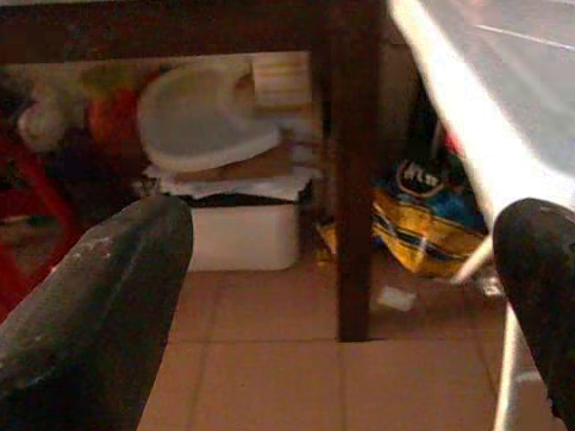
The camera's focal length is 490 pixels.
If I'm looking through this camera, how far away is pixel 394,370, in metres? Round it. around 0.90 m
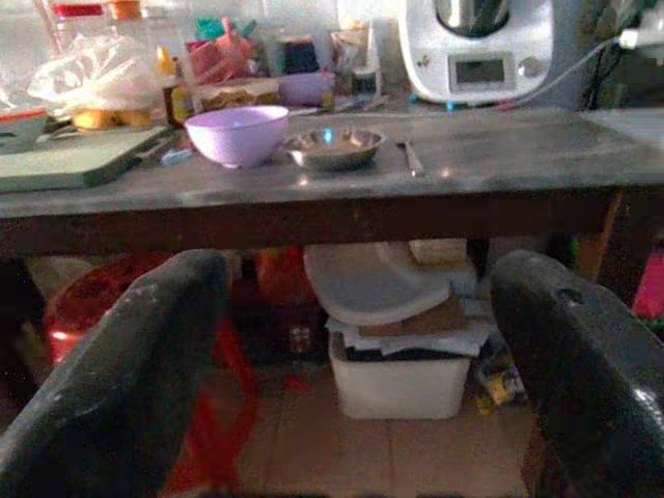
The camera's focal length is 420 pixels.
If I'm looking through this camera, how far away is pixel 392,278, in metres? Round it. around 1.02 m
